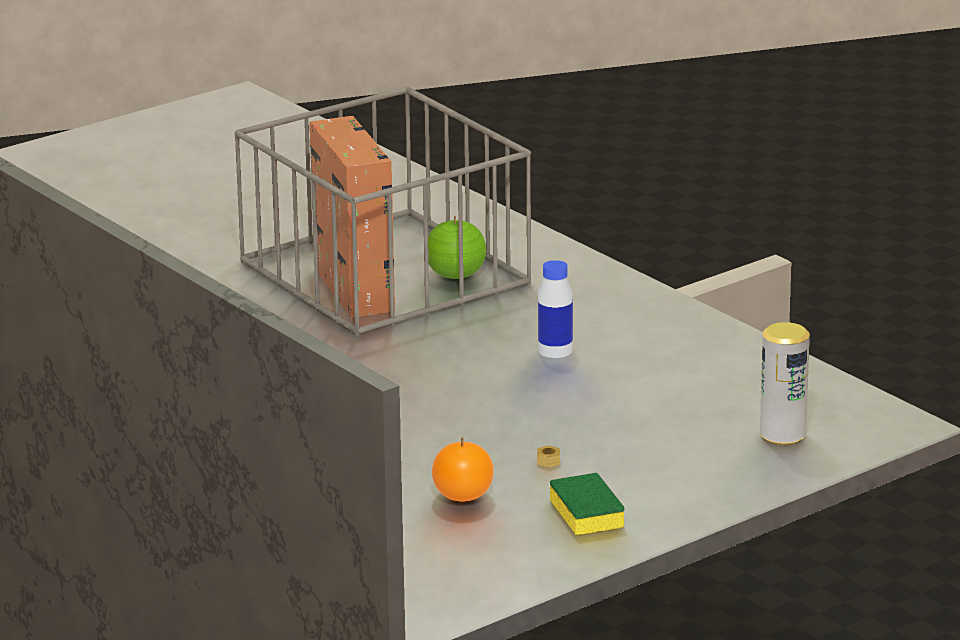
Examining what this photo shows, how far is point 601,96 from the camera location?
7050mm

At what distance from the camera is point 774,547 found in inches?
205.67

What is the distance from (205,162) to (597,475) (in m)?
1.12

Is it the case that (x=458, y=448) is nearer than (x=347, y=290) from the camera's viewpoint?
Yes

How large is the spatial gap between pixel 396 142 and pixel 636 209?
612mm

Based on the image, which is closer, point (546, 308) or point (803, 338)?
point (803, 338)

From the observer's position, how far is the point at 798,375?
3690 mm

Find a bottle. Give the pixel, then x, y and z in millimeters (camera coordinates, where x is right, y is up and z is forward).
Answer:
(555,311), at (91, 10, 3916)

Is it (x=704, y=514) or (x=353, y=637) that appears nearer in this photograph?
(x=353, y=637)

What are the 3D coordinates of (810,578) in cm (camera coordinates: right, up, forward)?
(52.2, -40.8, 513.2)

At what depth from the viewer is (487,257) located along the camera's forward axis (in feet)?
13.78

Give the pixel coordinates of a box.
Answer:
[356,177]

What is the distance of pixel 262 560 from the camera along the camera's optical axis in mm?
3439

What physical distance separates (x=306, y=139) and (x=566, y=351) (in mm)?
499

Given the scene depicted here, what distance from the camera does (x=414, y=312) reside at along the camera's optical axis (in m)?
4.04

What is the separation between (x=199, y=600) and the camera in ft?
11.74

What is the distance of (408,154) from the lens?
14.127ft

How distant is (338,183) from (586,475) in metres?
0.60

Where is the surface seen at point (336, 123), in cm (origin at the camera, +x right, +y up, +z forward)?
(-18.1, 24.7, 409.4)
